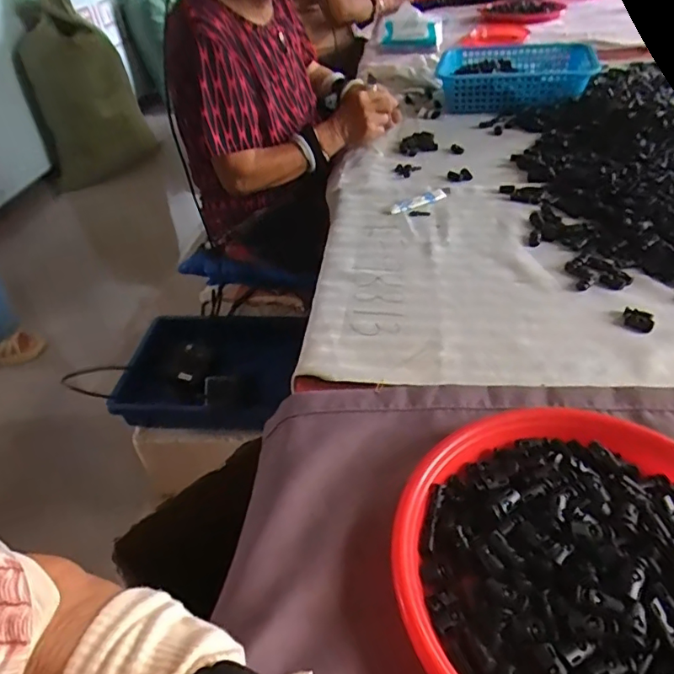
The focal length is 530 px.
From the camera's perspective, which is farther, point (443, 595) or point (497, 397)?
point (497, 397)

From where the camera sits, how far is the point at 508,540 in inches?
14.45

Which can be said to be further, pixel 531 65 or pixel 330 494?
pixel 531 65

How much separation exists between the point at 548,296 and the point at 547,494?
11.16 inches

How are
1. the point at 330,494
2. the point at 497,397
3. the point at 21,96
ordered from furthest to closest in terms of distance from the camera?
the point at 21,96, the point at 497,397, the point at 330,494

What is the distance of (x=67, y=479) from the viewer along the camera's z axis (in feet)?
4.51

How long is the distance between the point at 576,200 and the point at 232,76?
57.6 cm

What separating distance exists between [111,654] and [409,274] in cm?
50.7

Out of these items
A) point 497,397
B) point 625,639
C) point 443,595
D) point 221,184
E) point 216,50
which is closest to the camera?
point 625,639

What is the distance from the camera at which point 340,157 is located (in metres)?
0.98

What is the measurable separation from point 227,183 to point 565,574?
82.8 centimetres

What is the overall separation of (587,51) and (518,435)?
103.3 cm

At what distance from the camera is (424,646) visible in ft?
1.07

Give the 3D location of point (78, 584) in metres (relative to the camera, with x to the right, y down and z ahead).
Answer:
(-0.139, 0.133, 0.282)

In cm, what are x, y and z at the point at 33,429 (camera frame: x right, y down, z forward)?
(-75.1, 22.8, 130.0)

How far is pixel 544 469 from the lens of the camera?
0.40 m

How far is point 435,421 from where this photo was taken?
0.47 meters

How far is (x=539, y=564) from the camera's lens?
35.3 cm

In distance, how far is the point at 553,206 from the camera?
745 millimetres

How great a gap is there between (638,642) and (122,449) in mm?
1310

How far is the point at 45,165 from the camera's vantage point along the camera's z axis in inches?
83.70

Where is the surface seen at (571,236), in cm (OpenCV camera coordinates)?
(30.3, -13.0, 68.0)

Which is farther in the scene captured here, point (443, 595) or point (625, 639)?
point (443, 595)
